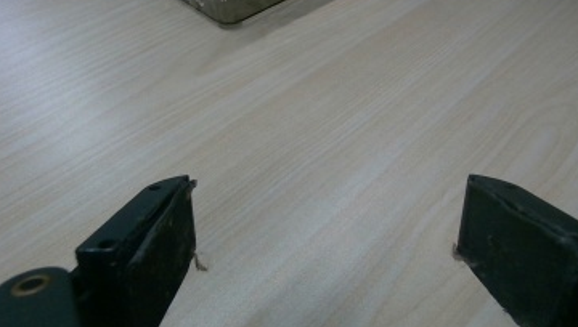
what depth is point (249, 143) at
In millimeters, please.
Approximately 187 millimeters

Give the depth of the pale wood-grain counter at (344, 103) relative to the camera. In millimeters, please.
Approximately 204 millimeters

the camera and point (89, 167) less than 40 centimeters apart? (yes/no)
Yes

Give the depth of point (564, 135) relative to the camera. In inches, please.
Approximately 7.1 inches

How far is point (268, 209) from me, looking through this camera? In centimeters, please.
Approximately 16.0 centimeters

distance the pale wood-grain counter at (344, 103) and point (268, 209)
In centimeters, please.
Approximately 8.2 centimeters

